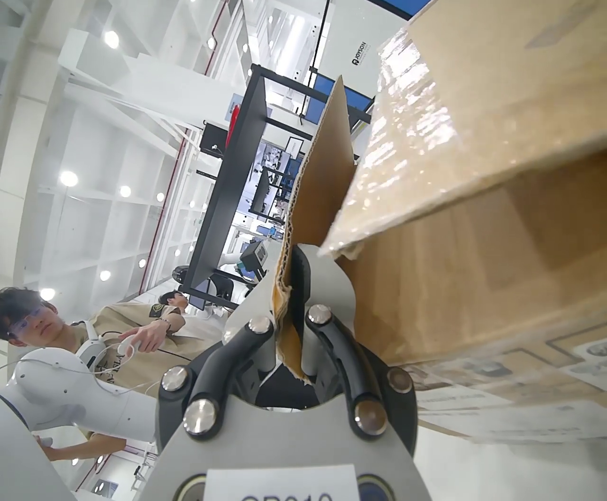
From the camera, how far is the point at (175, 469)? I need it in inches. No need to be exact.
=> 2in
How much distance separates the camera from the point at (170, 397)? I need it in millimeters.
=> 71mm
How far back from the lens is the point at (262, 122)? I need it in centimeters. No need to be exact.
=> 97cm
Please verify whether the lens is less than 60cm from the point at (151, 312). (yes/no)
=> no
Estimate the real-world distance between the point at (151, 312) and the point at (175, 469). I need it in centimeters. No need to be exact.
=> 103cm
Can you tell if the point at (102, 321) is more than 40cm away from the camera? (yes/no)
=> yes
